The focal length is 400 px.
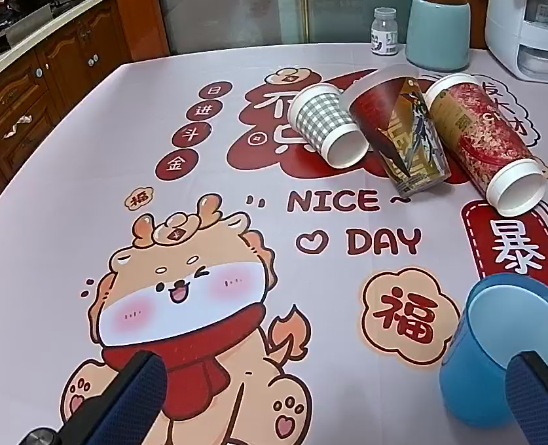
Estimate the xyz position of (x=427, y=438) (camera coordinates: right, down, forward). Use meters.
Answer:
(0.101, 0.147, 0.231)

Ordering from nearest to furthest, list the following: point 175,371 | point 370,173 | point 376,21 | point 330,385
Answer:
point 330,385 → point 175,371 → point 370,173 → point 376,21

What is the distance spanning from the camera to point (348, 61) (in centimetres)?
66.7

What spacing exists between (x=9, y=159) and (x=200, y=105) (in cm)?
110.7

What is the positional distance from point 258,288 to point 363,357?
0.354ft

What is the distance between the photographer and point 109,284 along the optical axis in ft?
1.210

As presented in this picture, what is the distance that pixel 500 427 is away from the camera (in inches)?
8.79

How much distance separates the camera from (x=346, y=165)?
0.444 meters

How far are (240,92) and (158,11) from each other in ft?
1.130

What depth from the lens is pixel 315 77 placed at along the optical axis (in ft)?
2.068

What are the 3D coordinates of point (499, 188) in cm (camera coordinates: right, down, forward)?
(21.0, -3.5, 33.5)

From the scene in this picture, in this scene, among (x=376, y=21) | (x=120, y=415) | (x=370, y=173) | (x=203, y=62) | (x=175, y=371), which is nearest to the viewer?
(x=120, y=415)

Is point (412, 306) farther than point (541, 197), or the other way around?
point (541, 197)

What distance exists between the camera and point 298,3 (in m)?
0.749

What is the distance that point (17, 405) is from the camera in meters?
0.282

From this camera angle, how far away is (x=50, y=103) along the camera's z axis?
1.503m

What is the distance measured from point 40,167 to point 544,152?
2.385ft

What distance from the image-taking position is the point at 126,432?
87 millimetres

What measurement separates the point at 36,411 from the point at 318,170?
0.380 m

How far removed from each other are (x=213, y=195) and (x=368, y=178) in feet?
0.560

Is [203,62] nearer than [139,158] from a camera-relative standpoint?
No

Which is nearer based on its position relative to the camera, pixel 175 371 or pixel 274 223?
pixel 175 371

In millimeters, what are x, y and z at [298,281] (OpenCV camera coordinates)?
(21, 50, 344)
